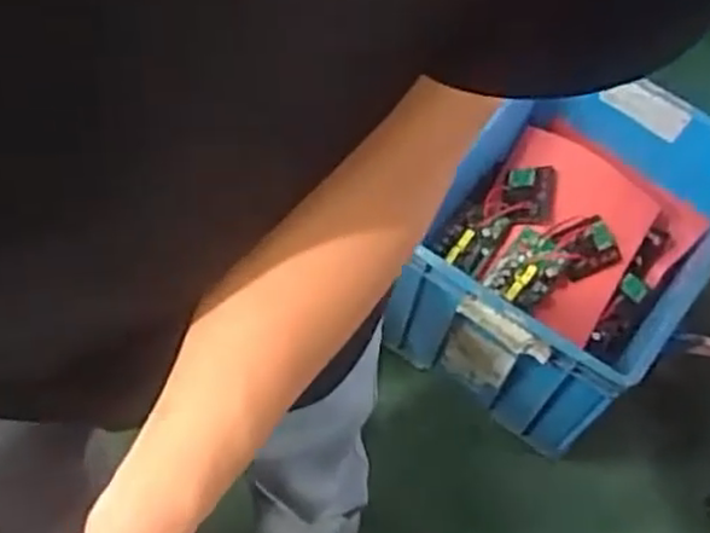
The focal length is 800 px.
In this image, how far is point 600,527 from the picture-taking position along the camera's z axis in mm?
1224

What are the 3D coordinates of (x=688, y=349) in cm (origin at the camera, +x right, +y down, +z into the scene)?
(56.0, 15.1, 138.8)

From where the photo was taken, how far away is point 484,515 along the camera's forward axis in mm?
1194

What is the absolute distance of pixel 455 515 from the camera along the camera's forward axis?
116.8cm

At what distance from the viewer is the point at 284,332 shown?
1.061 ft

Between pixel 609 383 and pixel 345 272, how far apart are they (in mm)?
844

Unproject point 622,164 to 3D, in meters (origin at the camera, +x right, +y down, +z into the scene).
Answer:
(0.453, -0.160, 1.451)

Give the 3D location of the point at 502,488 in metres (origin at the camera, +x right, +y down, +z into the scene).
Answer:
(0.233, 0.357, 1.247)

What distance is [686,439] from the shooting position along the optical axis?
1.305 meters

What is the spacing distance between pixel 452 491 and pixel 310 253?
959mm

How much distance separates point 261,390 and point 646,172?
1251 millimetres

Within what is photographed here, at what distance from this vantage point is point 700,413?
131.8 cm

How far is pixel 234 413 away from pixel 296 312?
0.164ft

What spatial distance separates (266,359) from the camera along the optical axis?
0.325 meters

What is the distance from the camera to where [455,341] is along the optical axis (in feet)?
4.102

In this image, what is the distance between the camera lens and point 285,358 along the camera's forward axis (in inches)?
12.78
